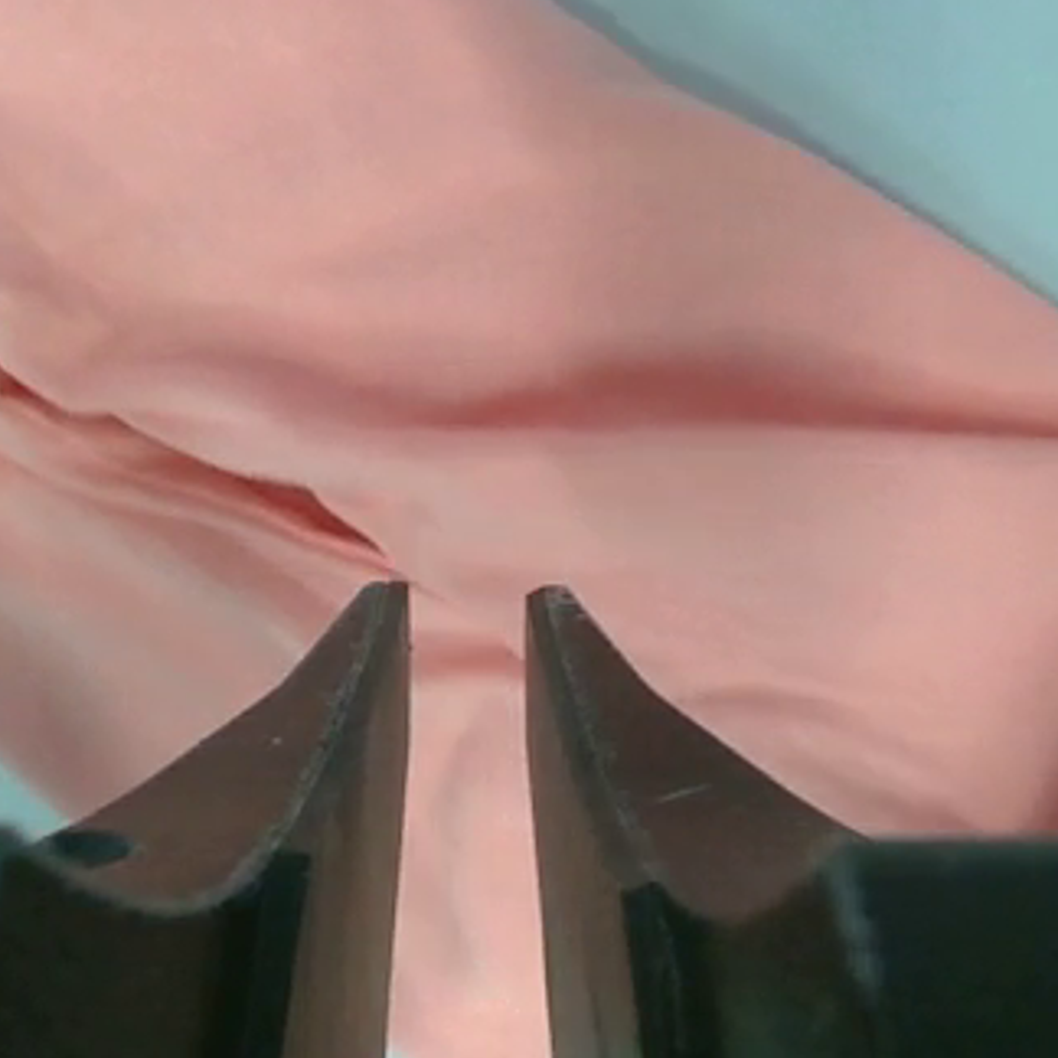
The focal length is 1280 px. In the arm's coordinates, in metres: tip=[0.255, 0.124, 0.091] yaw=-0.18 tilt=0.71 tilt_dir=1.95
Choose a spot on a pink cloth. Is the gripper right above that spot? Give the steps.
Pink cloth: pixel (44, 210)
Spot straight below the gripper: (628, 472)
Error right in the image ≈ -0.110 m
Error up in the image ≈ 0.037 m
Image right, in the arm's axes = (cos(yaw), sin(yaw)) = (cos(-0.18), sin(-0.18)) = (0.984, -0.179)
Image up, in the arm's axes = (-sin(yaw), cos(yaw)) = (0.179, 0.984)
Move = error right * image right + error up * image up = -0.110 * (0.984, -0.179) + 0.037 * (0.179, 0.984) = (-0.102, 0.056) m
Goal = tip + move = (0.255, 0.124) + (-0.102, 0.056) = (0.153, 0.180) m
Length of the move = sqrt((-0.102)^2 + 0.056^2) = 0.116 m
Lined up (within 0.02 m)? 0.116 >= 0.02, so no
